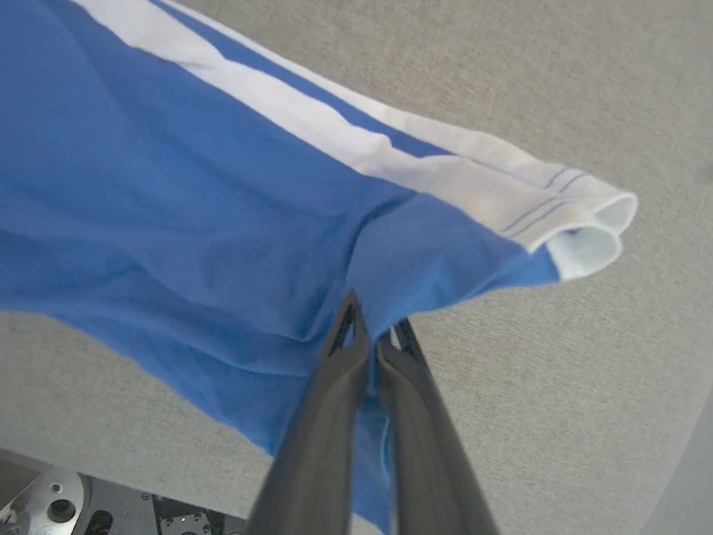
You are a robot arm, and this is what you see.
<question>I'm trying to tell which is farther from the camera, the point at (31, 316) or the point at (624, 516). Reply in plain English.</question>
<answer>Of the point at (31, 316) and the point at (624, 516), the camera is farther from the point at (624, 516).</answer>
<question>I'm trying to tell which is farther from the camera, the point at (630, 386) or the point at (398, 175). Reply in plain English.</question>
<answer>Of the point at (630, 386) and the point at (398, 175), the camera is farther from the point at (630, 386).</answer>
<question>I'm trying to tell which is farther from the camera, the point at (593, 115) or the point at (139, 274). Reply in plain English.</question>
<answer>Of the point at (593, 115) and the point at (139, 274), the camera is farther from the point at (593, 115).</answer>
